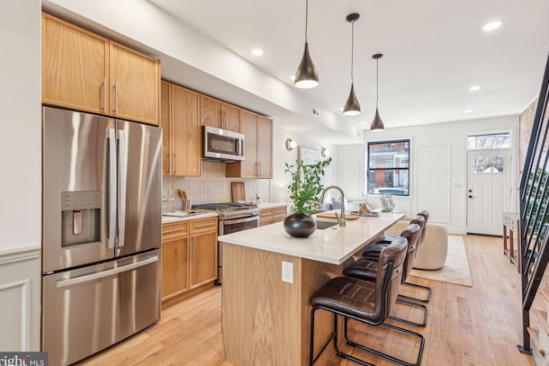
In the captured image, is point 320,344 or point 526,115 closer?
point 320,344

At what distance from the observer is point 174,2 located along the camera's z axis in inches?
88.8

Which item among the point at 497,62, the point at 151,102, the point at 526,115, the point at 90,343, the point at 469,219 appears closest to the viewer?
the point at 90,343

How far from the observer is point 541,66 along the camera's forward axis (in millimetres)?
3488

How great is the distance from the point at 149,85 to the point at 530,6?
332cm

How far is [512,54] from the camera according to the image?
10.5ft

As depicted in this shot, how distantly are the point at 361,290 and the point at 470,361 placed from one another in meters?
1.02

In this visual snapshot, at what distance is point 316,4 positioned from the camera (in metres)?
2.28

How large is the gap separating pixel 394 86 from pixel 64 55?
4.14 meters

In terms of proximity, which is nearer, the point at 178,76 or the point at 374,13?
the point at 374,13

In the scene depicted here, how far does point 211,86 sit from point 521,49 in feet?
11.6

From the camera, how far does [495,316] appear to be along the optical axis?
8.53ft

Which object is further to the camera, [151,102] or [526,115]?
[526,115]

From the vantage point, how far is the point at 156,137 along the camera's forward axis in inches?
92.3

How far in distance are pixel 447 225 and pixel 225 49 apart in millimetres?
6586

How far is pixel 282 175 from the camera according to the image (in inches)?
226

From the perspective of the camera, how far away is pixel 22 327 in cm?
160

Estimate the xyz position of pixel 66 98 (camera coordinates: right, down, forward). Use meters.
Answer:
(-1.40, -0.57, 1.83)

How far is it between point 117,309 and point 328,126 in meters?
4.66

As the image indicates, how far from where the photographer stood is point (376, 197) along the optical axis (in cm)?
779

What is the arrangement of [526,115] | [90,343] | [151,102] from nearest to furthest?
[90,343] < [151,102] < [526,115]

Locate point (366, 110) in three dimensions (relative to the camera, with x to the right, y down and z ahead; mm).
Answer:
(1897, -1504, 5628)

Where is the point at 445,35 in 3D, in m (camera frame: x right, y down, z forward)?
(1.73, -1.50, 2.78)
